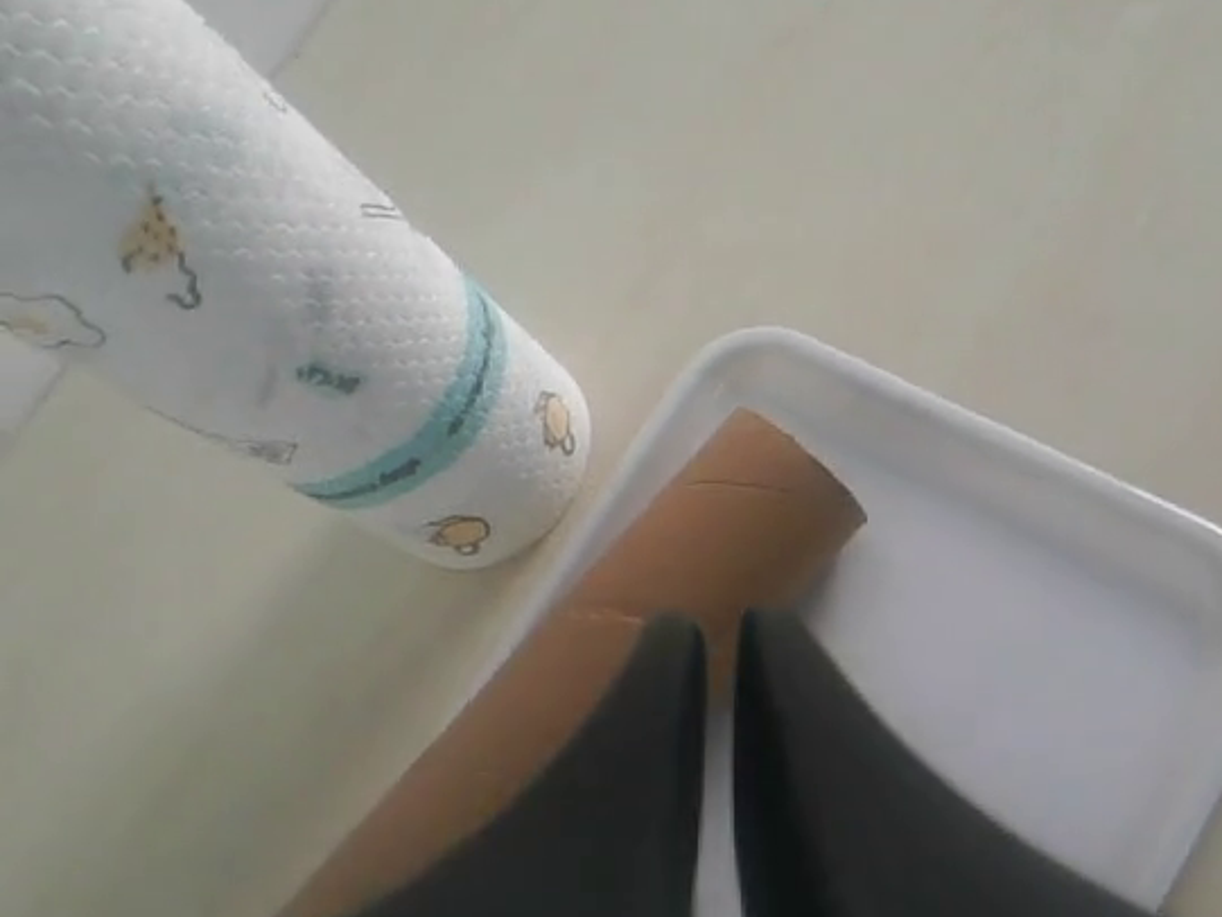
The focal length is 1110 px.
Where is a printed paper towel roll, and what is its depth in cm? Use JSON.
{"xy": [193, 245], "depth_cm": 23.4}
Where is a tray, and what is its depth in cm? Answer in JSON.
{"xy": [1067, 640], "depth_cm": 29.8}
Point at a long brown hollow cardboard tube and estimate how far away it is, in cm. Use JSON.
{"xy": [751, 522], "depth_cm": 29.3}
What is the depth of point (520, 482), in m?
0.35
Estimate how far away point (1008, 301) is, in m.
0.34
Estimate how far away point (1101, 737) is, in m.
0.29
